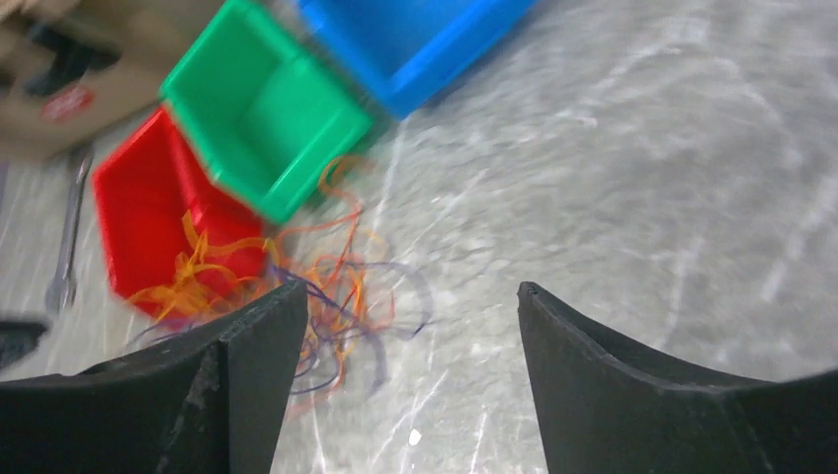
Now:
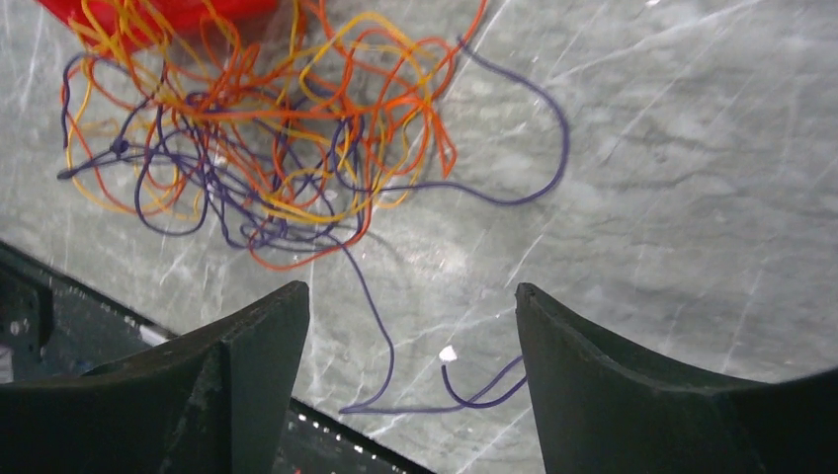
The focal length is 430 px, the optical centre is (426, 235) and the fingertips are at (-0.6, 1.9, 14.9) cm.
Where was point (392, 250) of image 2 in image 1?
[360, 380]
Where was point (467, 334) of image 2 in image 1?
[420, 415]
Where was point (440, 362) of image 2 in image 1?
[412, 447]
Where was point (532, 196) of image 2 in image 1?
[422, 310]
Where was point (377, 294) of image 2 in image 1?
[358, 416]
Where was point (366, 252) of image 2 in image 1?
[345, 389]
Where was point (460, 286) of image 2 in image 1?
[404, 384]
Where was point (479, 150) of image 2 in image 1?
[388, 298]
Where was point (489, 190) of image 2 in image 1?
[399, 317]
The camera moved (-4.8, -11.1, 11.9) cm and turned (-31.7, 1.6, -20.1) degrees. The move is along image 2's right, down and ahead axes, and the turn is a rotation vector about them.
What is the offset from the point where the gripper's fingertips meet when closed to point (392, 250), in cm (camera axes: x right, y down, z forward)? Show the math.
Same point in image 1: (360, 380)
Lens distortion: small
Without the rotation = (360, 380) rotated by (31.7, -1.6, 20.1) degrees = (345, 106)
Parallax in y = 106 - 250 = -144 px
Pixels from centre = 106 - 235 = -129 px
Depth = (focal length · move down - pixels from centre · move ahead) / parallax = (430 · (-11.1) - (-129) · 11.9) / (-144) = (-4773 - (-1535.1)) / (-144) = -3237.9 / (-144) = 22.5 cm
Right of the camera = (x - centre x) · depth / focal length = (392 - 426) · 22.5 / 430 = -1.8 cm
Down from the camera = (y - centre y) · depth / focal length = (250 - 235) · 22.5 / 430 = 0.8 cm
From the fingertips = (right, down, depth) - fingertips = (-1.8, 0.8, 22.5) - (-0.6, 1.9, 14.9) = (-1.2, -1.1, 7.6) cm
Between the fingers? no
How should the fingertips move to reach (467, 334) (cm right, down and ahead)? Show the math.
Same point in image 1: (420, 415)
Lens distortion: small
Without the rotation = (420, 415) rotated by (31.7, -1.6, 20.1) degrees = (392, 158)
Parallax in y = 158 - 334 = -176 px
Pixels from centre = 158 - 235 = -77 px
Depth = (focal length · move down - pixels from centre · move ahead) / parallax = (430 · (-11.1) - (-77) · 11.9) / (-176) = (-4773 - (-916.3)) / (-176) = -3856.7 / (-176) = 21.9 cm
Right of the camera = (x - centre x) · depth / focal length = (467 - 426) · 21.9 / 430 = 2.1 cm
Down from the camera = (y - centre y) · depth / focal length = (334 - 235) · 21.9 / 430 = 5.0 cm
From the fingertips = (right, down, depth) - fingertips = (2.1, 5.0, 21.9) - (-0.6, 1.9, 14.9) = (2.7, 3.1, 7.0) cm
Between the fingers? no
